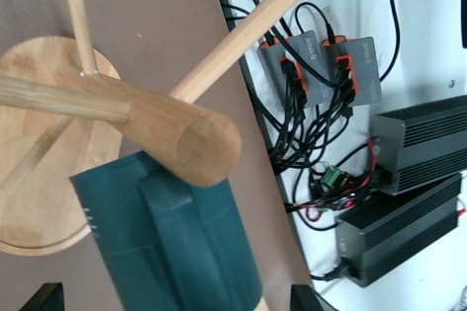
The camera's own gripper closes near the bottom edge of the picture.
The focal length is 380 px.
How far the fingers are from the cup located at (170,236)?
Around 0.036 meters to the cup located at (170,236).
